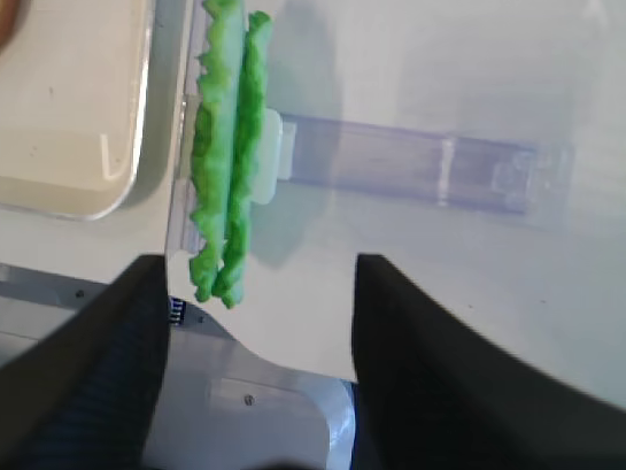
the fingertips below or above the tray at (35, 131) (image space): Below.
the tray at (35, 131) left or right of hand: Left.
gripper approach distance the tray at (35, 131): 0.178 meters.
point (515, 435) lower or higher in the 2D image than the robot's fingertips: Lower.
